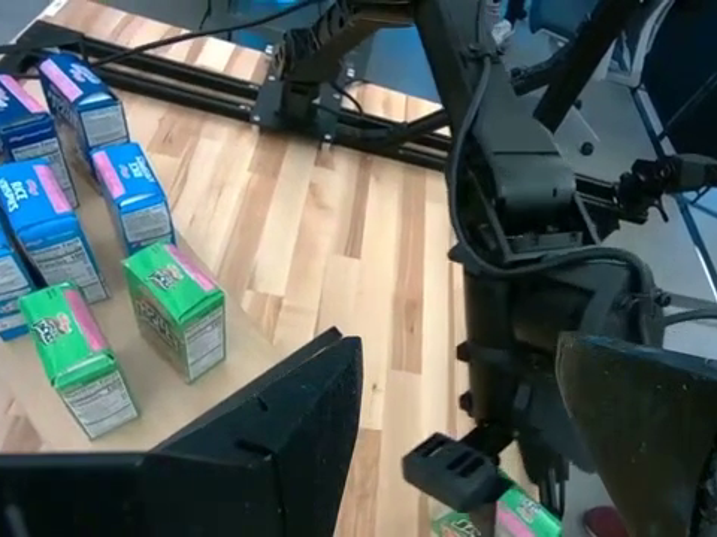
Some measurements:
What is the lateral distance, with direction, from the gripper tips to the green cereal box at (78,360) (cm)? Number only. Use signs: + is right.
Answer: -23.8
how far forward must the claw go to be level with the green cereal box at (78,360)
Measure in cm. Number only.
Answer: 18.8
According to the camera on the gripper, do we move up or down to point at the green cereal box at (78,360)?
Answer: down
